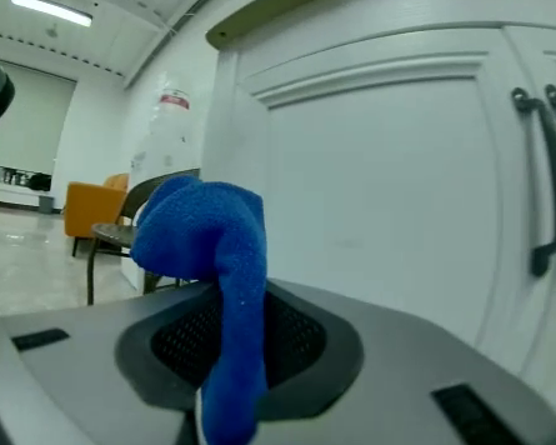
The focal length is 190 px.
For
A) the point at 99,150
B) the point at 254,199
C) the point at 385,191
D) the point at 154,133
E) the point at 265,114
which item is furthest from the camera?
the point at 99,150

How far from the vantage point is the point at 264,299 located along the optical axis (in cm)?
9.4

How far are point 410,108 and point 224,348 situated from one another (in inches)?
7.83

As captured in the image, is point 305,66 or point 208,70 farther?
point 208,70

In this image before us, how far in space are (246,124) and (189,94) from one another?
1.127 meters

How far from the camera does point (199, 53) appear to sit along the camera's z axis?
3.746ft

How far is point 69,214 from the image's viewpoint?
831 millimetres

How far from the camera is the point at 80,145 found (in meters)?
2.035

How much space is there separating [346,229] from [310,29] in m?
0.209

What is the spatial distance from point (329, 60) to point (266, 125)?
0.292 feet

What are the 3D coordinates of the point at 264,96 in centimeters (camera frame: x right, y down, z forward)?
(-1.1, -13.4, 17.3)

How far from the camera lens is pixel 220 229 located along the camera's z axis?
9.0 centimetres

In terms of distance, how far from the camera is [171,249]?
0.274 ft

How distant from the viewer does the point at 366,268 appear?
13.9cm

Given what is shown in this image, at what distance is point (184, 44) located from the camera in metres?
1.318

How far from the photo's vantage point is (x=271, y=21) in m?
0.161

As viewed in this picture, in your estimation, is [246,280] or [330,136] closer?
[246,280]

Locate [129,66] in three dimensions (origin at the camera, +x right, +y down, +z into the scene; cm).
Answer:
(-273.9, -286.0, 206.5)

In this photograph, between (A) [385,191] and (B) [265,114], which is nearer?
(A) [385,191]

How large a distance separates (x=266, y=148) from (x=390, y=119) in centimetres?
11.3

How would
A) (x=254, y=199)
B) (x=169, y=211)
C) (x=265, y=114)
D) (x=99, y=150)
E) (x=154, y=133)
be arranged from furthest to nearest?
(x=99, y=150) → (x=154, y=133) → (x=265, y=114) → (x=254, y=199) → (x=169, y=211)

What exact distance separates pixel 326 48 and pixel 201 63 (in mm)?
1628

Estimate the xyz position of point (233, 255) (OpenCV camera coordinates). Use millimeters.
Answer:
(-22, 17, 91)
